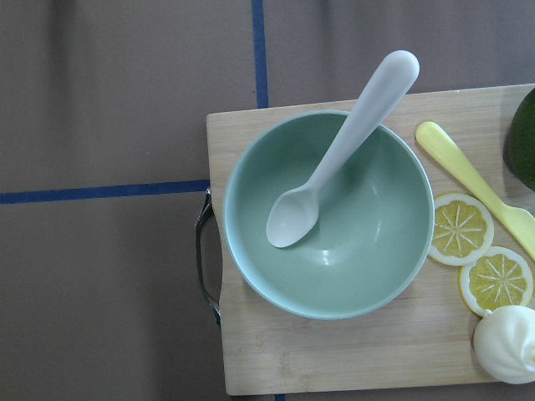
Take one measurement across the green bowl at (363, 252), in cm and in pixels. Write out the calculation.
Actual size ≈ 13.4 cm
Edges: (328, 111), (328, 318)
Apparent size = 318 - 111 = 207 px
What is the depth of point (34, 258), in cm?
35.2
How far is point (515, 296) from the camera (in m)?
0.311
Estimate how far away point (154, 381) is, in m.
0.343
